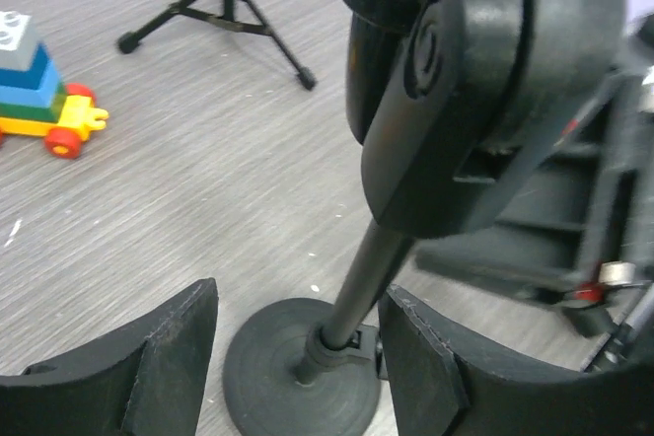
Operator: quick check: the short stand @ (224, 20) left or right of the tool tip
Robot: left
Operator: Depth estimate for the short stand @ (224, 20), please.
Robot: 421 millimetres
